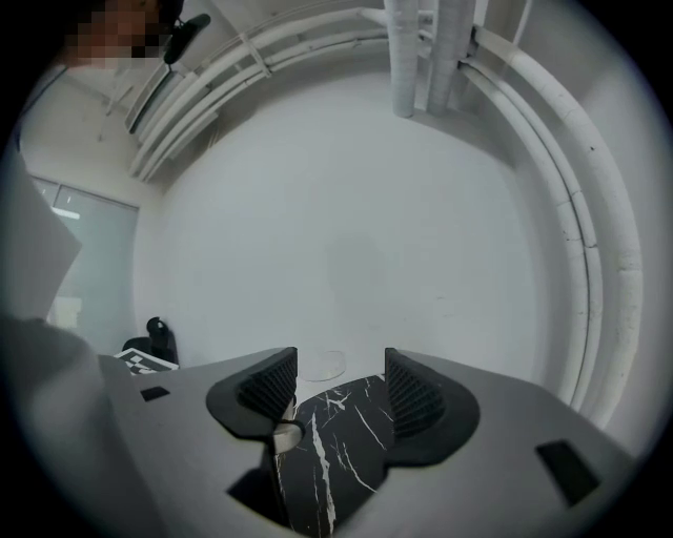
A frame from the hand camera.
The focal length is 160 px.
Query: Camera distance of point (321, 387)?
Result: 69 centimetres
Query: Distance of point (465, 192) from the lens?
Result: 60 centimetres
Query: Give me the depth of point (350, 157).
Result: 74 centimetres
Query: So how far away from us is point (280, 178) in this picture?
Result: 84 centimetres
Query: Compute the norm of the vector from point (306, 248) to point (465, 192).
Result: 82 centimetres
Query: In this image, is point (288, 313) over 100 centimetres away from the camera?
Result: No
Query: What is the depth value of point (475, 322)?
Result: 55 centimetres
